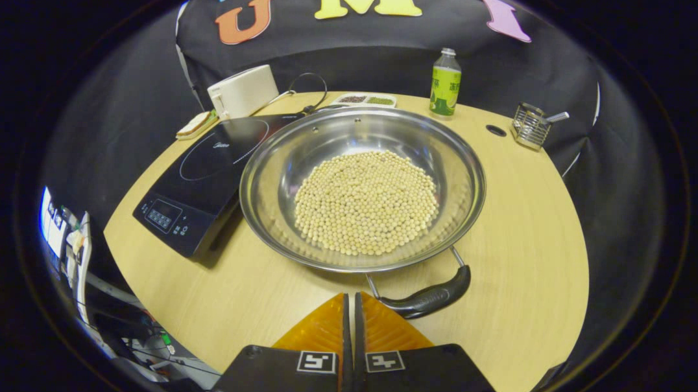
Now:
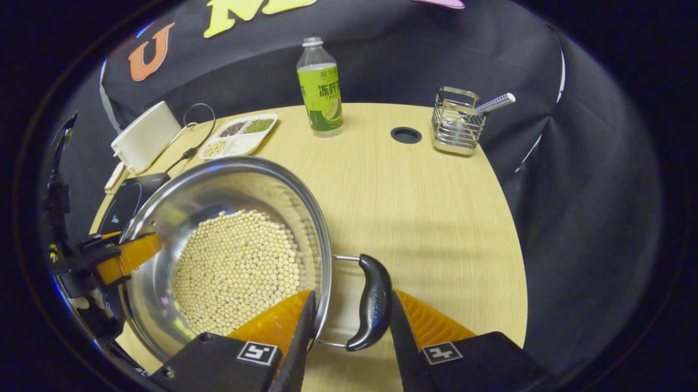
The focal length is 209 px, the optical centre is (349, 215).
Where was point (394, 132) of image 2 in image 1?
[487, 127]
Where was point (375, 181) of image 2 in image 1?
[488, 154]
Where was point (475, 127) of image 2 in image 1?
[543, 131]
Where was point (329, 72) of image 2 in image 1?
[457, 75]
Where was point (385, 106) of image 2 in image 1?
[475, 109]
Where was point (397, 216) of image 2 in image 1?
[507, 175]
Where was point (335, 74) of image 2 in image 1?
[459, 78]
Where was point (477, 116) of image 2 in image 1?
[545, 124]
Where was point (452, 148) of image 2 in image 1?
[529, 143]
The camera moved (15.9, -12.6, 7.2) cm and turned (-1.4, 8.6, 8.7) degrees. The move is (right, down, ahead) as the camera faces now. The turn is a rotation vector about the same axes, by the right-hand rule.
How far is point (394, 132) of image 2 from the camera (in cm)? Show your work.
In image 1: (487, 127)
Lens distortion: too large to triangulate
Depth by eye ~ 35.2 cm
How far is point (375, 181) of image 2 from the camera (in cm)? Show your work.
In image 1: (488, 154)
Lens distortion: too large to triangulate
Depth by eye ~ 28.1 cm
